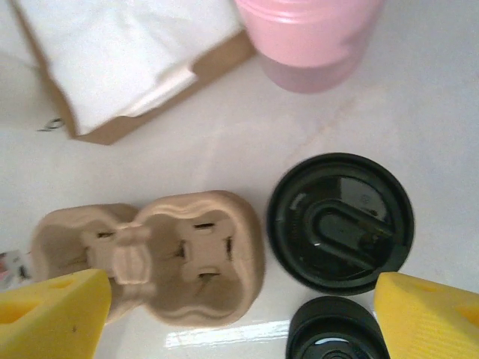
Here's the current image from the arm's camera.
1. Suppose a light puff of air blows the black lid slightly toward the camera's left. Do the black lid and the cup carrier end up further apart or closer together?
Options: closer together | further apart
closer together
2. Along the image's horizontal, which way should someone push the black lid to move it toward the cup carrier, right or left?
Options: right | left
left
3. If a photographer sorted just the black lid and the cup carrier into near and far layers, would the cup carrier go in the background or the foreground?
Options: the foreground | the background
the background
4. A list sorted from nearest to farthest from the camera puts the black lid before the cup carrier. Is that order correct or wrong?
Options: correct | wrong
correct
